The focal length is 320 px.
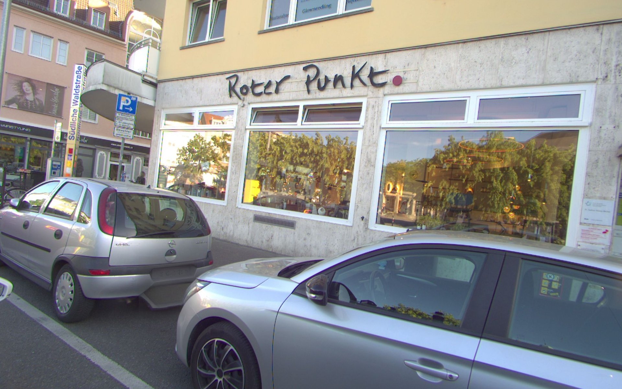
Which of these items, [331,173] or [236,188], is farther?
[331,173]

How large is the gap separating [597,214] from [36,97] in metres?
29.2

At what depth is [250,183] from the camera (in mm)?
8502

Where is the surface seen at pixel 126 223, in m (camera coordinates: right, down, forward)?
(-2.08, 0.22, 3.58)

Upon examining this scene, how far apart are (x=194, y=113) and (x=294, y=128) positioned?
11.8 ft

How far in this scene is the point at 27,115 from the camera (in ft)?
70.0

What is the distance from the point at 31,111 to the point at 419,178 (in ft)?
83.0

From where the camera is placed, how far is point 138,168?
25577 millimetres

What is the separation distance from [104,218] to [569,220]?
7.44m

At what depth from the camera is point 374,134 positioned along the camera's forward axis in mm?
6434

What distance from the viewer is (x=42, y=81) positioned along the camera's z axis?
2166cm

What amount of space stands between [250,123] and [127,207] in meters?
5.21

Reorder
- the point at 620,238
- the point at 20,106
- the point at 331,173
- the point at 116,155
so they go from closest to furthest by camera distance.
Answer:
the point at 620,238
the point at 331,173
the point at 20,106
the point at 116,155

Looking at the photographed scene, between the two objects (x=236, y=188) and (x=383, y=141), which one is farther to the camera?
(x=236, y=188)

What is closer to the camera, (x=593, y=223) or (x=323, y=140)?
(x=593, y=223)

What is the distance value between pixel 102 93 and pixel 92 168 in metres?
17.8

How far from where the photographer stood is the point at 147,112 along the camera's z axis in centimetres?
1114

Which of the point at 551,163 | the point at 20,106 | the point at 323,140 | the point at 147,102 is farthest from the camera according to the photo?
the point at 20,106

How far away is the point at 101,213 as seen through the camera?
317cm

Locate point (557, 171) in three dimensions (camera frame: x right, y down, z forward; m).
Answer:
(6.10, -0.76, 7.96)

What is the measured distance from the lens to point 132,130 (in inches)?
299

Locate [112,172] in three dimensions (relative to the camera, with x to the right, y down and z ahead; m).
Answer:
(-17.88, -2.60, 28.55)

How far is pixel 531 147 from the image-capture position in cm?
1110
